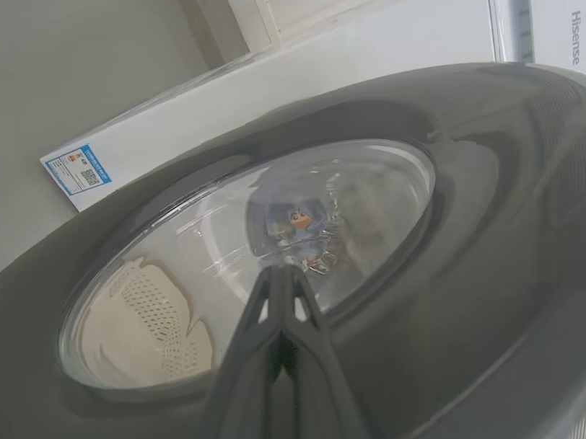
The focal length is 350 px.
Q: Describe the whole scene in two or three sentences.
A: A wide grey rim surrounds a clear oval area holding a small blue-haired cartoon figure with a metal chain and ring, along with a cream item full of holes. Behind it are white appliance-like surfaces, one with a printed label. The dark fingers of a gripper reach in from the bottom of the view.
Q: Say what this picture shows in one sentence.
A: A dark gripper points toward a clear oval area inside a wide grey rim, where a small cartoon figure with a metal chain and a cream perforated item can be seen.
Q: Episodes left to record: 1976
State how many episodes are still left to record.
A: There are 1976 episodes left to record.
Q: What's the depth to the blue label sticker at <77, 169>?
A: 547 mm.
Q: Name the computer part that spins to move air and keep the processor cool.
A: The cooling fan
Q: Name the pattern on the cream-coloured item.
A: Rows of small holes
